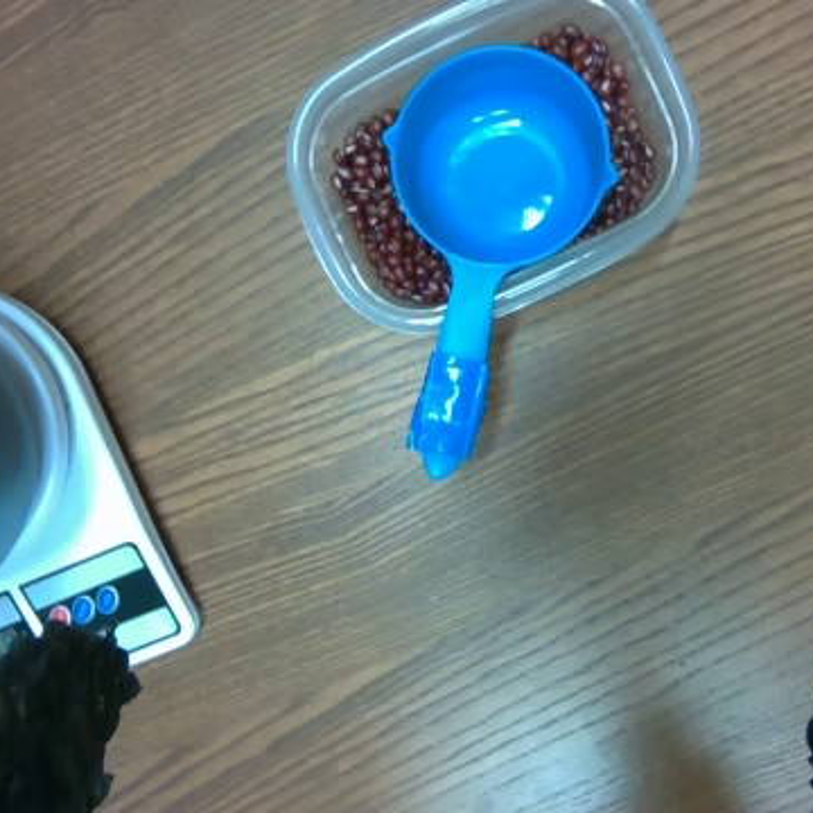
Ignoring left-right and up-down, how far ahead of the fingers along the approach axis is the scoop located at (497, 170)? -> 0.268 meters along the approach axis.
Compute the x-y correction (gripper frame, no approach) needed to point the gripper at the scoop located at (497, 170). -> You'd move 0.007 meters right and 0.030 meters up.
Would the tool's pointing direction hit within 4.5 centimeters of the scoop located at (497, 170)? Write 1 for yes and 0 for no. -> 1
